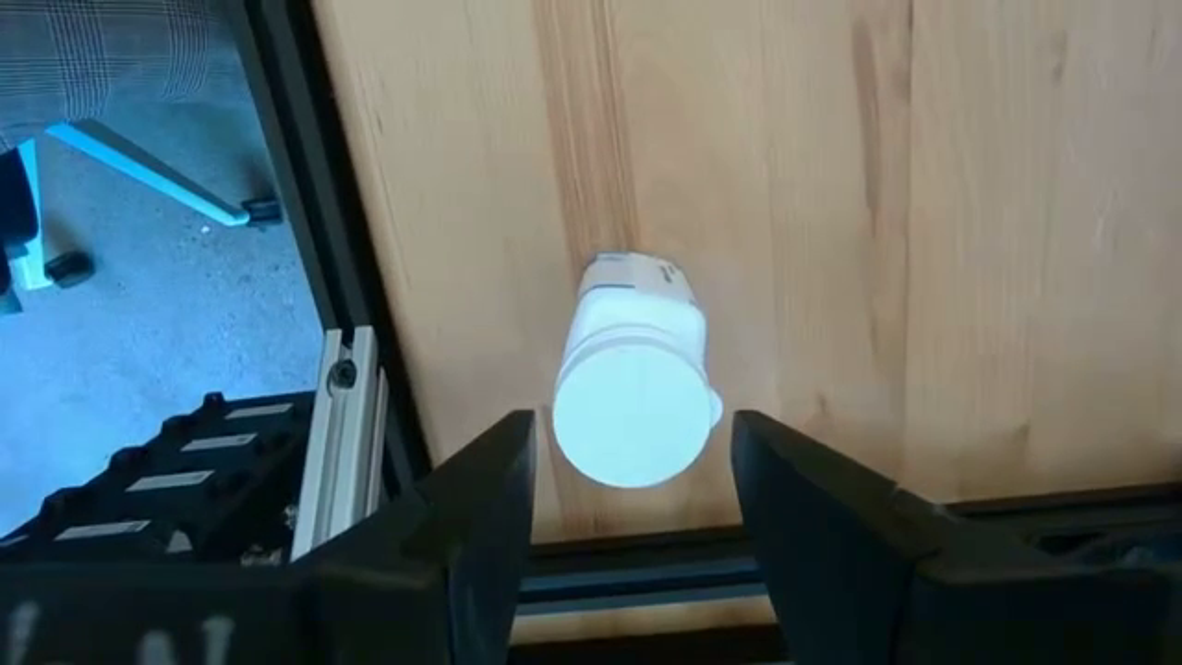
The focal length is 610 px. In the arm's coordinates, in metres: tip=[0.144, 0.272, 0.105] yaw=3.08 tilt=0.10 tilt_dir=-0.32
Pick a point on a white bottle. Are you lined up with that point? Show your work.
White bottle: at (630, 377)
Spot straight below the gripper: (648, 364)
Gap right in the image ≈ -0.004 m
Gap up in the image ≈ -0.003 m
Image right, in the arm's axes = (cos(yaw), sin(yaw)) = (cos(3.08), sin(3.08)) = (-0.998, 0.062)
Image up, in the arm's axes = (-sin(yaw), cos(yaw)) = (-0.062, -0.998)
Move = gap right × image right + gap up × image up = -0.004 × (-0.998, 0.062) + (-0.003) × (-0.062, -0.998) = (0.004, 0.003) m
Goal = tip + move = (0.144, 0.272) + (0.004, 0.003) = (0.148, 0.275) m
Distance to move = √(0.004² + 0.003²) = 0.005 m
Lined up (within 0.02 m)? 0.005 < 0.02, so yes
